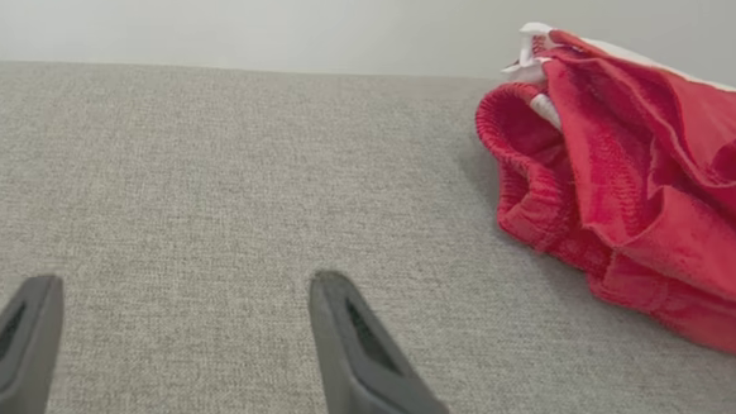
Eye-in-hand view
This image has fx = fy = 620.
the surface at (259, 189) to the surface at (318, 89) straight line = 11.6 centimetres
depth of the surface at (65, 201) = 20.1 centimetres
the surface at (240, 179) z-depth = 23.6 centimetres
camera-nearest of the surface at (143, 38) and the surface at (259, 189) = the surface at (259, 189)
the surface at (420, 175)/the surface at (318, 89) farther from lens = the surface at (318, 89)
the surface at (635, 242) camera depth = 18.7 centimetres
